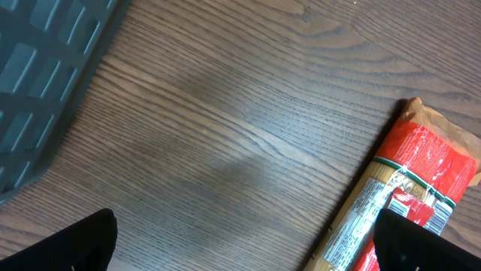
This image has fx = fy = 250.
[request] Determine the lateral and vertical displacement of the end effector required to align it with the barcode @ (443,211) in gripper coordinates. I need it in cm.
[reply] right: 17.4 centimeters / down: 7.7 centimeters
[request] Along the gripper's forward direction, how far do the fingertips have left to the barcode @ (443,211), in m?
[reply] 0.087 meters
